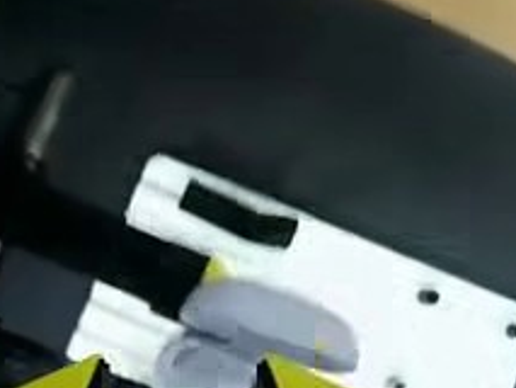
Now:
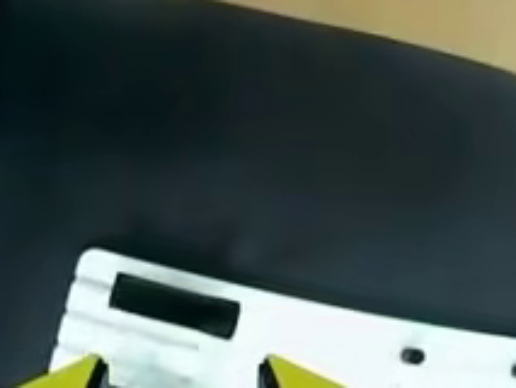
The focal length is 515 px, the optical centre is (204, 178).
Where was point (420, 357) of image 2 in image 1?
[434, 299]
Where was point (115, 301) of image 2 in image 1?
[184, 203]
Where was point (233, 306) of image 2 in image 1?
[290, 222]
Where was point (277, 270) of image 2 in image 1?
[326, 201]
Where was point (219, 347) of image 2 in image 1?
[274, 257]
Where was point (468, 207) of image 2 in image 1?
[488, 179]
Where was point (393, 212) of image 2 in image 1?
[427, 170]
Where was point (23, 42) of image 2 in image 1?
out of view
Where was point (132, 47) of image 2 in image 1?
out of view
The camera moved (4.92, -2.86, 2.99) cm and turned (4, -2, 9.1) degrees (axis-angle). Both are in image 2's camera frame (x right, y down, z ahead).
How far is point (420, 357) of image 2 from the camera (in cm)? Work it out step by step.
Same point in image 1: (434, 299)
Lens distortion: too large to triangulate
Depth: about 25.9 cm
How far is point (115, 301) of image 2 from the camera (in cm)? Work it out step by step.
Same point in image 1: (184, 203)
Lens distortion: small
Corrected for the turn = (184, 203) rotated by (-4, 2, -9.1) degrees = (209, 240)
Shift in x = 209 - 115 = 94 px
Pixels from centre = 209 - 204 = 5 px
Depth = (focal length * move right - pixels from centre * move ahead) / shift = (515 * 4.92 - 5 * 2.99) / 94 = (2533.8 - 14.95) / 94 = 2518.85 / 94 = 26.8 cm
